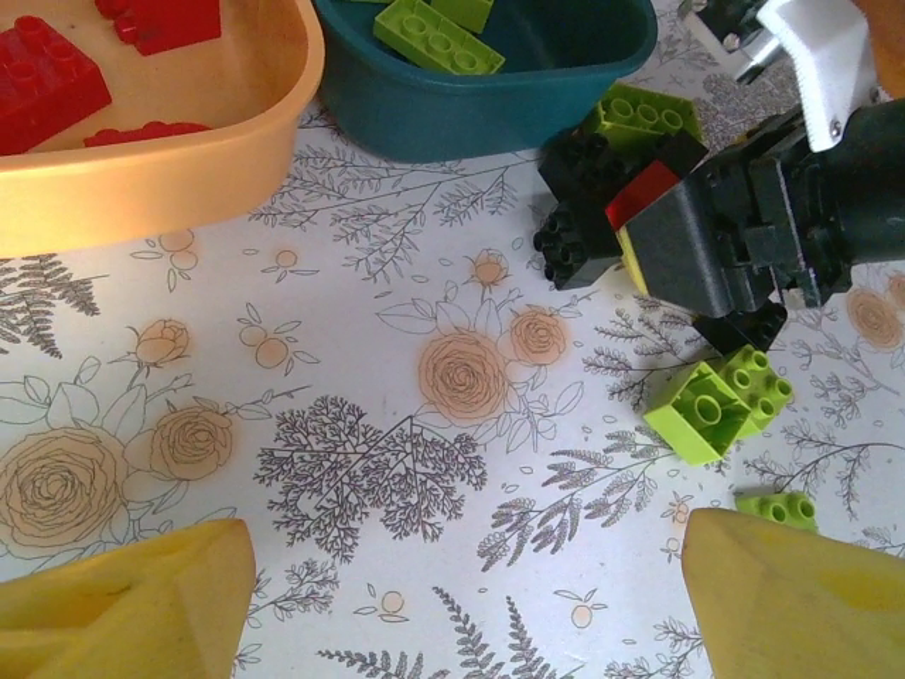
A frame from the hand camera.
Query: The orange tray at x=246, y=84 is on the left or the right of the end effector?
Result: Relative to the end effector, the orange tray at x=246, y=84 falls on the left.
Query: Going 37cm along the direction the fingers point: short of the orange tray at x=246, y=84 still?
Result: No
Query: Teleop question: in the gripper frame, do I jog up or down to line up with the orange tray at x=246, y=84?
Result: For pointing at the orange tray at x=246, y=84, the required vertical shift in the gripper's own frame is up.
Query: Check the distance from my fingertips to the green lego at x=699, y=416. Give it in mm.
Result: Straight-line range from the fingertips to the green lego at x=699, y=416: 171mm.
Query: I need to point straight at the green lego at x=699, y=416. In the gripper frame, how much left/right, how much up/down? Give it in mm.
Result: To center the green lego at x=699, y=416 on the tool axis, the gripper moves 100mm to the right and 58mm down.
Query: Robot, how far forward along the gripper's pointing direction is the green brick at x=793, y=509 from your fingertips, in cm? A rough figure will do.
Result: The gripper's remaining advance to be level with the green brick at x=793, y=509 is 11cm.
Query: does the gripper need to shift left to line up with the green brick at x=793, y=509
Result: No
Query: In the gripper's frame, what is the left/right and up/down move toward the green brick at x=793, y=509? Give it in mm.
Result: The sideways and vertical offset from the gripper's axis to the green brick at x=793, y=509 is 145mm to the right and 99mm down.
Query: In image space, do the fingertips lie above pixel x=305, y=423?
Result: No.
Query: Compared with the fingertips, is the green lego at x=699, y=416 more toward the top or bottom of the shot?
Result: The green lego at x=699, y=416 is nearer the top of the shot than the fingertips.
